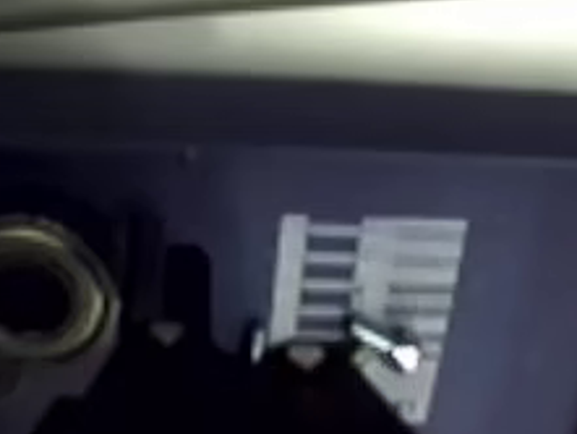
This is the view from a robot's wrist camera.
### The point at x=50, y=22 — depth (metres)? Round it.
approx. 0.17 m

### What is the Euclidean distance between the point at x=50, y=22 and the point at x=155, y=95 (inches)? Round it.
approx. 1 in

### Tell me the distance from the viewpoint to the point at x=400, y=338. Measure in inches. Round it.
approx. 8 in

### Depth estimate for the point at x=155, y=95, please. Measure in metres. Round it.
approx. 0.17 m

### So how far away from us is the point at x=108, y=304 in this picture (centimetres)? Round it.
approx. 18 cm

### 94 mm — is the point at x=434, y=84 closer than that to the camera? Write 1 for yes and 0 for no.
0

